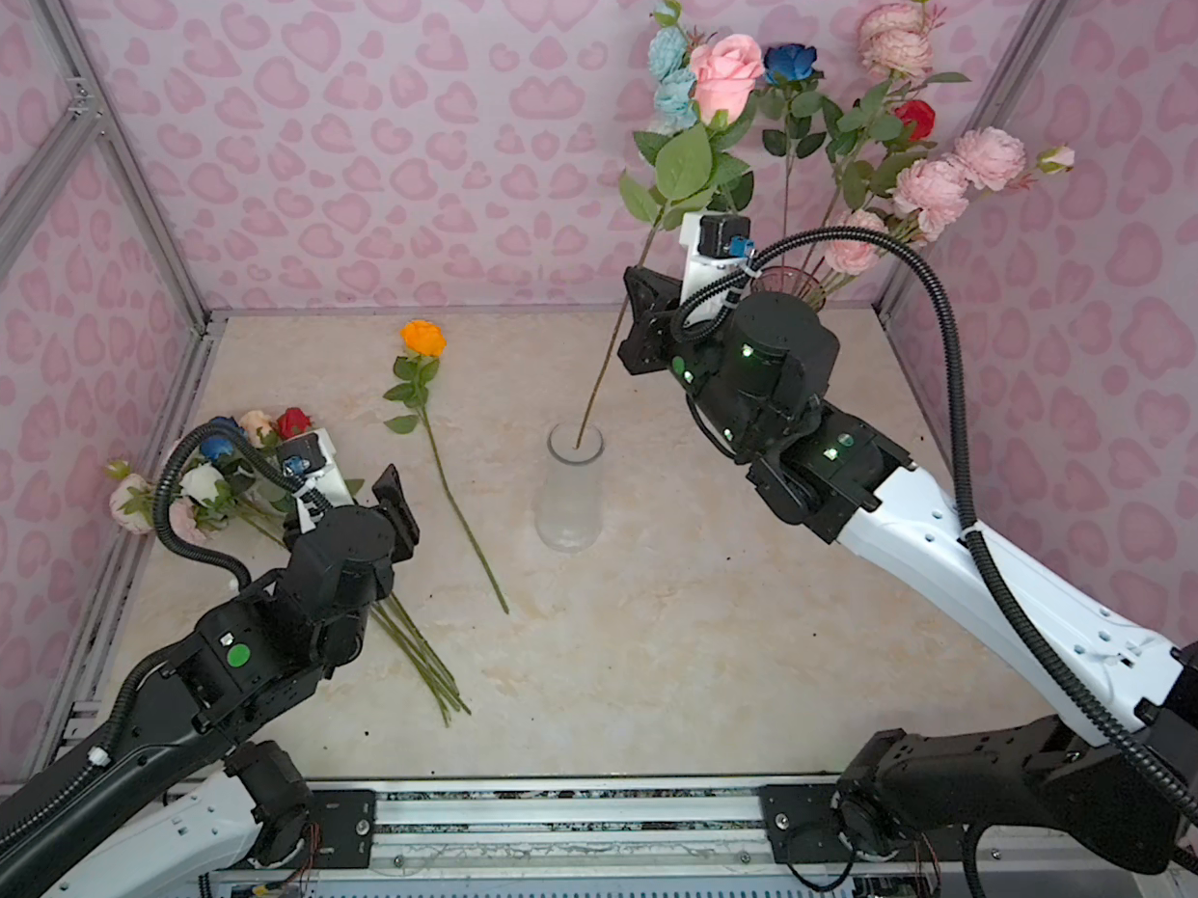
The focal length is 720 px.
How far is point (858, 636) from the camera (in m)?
0.879
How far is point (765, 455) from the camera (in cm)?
51.6
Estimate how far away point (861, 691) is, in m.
0.843
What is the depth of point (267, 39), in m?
0.921
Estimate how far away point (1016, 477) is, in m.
0.983
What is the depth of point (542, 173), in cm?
107.3
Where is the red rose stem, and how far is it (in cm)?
(918, 120), 90.7 cm
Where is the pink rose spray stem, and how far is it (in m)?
(896, 40), 0.832 m
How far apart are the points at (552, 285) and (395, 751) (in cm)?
74.7
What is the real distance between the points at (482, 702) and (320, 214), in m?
0.738
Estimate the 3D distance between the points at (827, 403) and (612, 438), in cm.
54.0
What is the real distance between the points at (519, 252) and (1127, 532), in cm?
86.2
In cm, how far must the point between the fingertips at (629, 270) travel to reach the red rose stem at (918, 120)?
51.3
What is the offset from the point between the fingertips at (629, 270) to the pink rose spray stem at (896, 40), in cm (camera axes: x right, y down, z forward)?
33.4, -28.7, 15.4
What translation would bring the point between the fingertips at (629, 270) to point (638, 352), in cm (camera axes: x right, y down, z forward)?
-0.6, 7.9, -7.7
